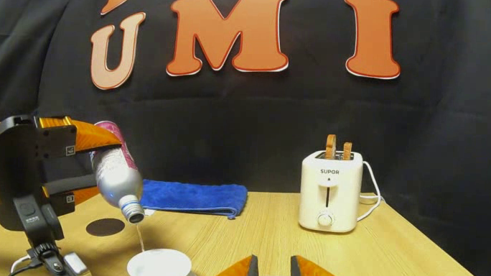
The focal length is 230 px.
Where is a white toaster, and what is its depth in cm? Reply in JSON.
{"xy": [331, 175], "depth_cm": 41.4}
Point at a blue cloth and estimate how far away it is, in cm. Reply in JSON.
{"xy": [181, 197], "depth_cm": 60.5}
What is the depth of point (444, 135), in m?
0.505
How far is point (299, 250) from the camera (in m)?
0.382
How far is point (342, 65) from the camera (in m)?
0.534
